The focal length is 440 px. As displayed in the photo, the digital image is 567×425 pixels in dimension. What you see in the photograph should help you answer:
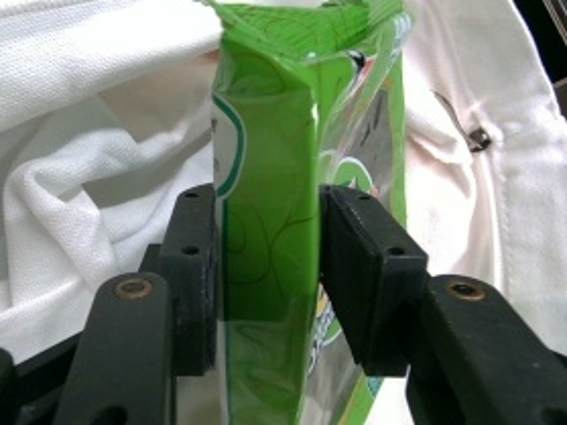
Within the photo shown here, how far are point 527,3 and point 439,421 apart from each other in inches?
16.74

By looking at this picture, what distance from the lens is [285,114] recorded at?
0.08m

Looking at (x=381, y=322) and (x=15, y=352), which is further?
(x=15, y=352)

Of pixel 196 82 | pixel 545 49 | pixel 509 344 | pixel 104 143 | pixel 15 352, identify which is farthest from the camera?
pixel 545 49

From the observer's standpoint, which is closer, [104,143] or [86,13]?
[86,13]

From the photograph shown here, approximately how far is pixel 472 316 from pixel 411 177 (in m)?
0.12

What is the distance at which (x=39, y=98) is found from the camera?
107mm

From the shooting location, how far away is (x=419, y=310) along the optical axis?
0.08 meters

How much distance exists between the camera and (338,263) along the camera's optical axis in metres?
0.10

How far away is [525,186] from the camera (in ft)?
0.60

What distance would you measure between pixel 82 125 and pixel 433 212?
0.14m

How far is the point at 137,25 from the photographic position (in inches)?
4.68

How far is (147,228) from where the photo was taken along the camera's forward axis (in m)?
0.14

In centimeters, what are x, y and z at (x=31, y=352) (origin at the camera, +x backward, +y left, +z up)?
(-11.2, 6.8, -3.8)

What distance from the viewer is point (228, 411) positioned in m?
0.10

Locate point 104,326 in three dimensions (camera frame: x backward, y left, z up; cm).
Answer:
(-6.2, 2.6, -1.7)

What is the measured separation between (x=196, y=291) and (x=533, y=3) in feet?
1.41
